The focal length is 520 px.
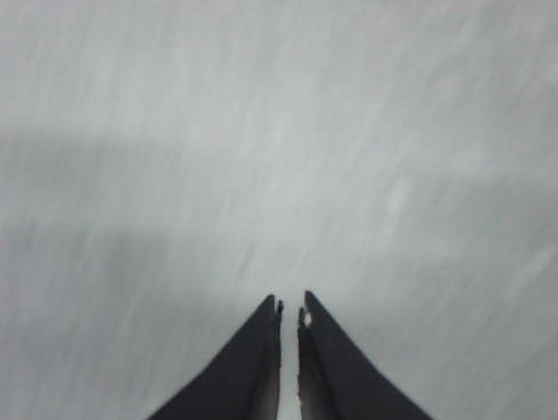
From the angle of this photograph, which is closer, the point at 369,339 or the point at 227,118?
the point at 369,339

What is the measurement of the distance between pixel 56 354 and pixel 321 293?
115 mm

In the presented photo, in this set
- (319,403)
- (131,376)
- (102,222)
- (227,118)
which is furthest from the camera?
(227,118)

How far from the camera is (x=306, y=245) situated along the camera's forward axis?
0.827ft

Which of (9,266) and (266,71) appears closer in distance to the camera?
(9,266)

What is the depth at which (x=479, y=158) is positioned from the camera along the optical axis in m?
0.285

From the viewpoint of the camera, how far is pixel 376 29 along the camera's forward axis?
312 millimetres

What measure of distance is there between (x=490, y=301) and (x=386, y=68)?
141mm

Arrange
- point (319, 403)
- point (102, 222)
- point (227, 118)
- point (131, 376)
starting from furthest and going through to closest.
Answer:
point (227, 118) > point (102, 222) > point (131, 376) > point (319, 403)

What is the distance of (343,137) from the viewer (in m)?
0.279

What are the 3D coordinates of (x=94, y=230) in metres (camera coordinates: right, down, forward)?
(-0.085, 0.009, 0.242)

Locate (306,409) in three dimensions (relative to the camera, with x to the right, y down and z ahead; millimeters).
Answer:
(5, 39, 105)

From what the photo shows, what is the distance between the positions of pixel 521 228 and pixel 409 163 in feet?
0.219

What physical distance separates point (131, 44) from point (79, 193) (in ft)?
0.300

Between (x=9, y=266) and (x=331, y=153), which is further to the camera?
(x=331, y=153)

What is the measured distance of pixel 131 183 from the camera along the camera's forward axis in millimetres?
253

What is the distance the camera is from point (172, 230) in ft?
0.808

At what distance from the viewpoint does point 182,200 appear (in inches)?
9.95

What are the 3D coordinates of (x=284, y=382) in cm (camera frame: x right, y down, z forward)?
(0.2, 7.3, 22.5)

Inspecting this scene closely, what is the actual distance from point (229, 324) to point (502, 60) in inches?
8.99

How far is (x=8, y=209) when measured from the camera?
0.789 feet

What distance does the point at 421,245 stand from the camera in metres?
0.260

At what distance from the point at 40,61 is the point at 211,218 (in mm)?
125
